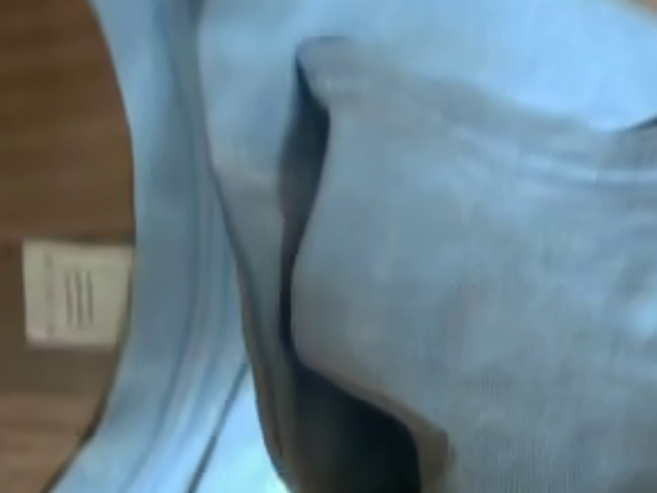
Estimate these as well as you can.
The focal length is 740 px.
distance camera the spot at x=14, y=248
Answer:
The spot at x=14, y=248 sits about 18.1 centimetres away.
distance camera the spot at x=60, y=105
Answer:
The spot at x=60, y=105 sits about 16.9 centimetres away.
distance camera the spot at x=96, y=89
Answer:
The spot at x=96, y=89 sits about 16.9 centimetres away.
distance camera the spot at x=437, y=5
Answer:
The spot at x=437, y=5 sits about 16.6 centimetres away.
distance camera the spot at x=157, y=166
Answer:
The spot at x=157, y=166 sits about 17.5 centimetres away.
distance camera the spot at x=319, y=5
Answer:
The spot at x=319, y=5 sits about 16.4 centimetres away.
